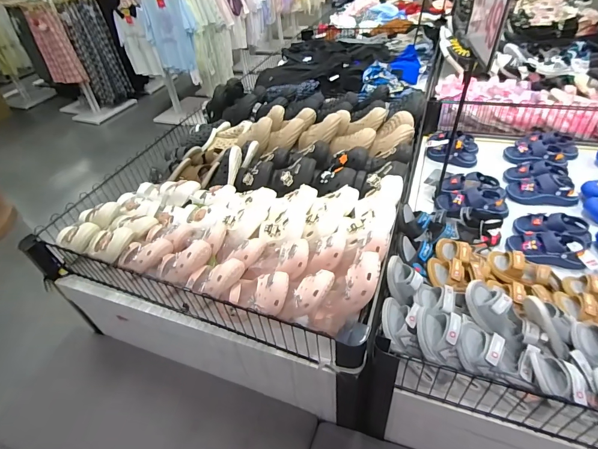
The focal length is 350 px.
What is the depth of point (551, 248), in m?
0.92
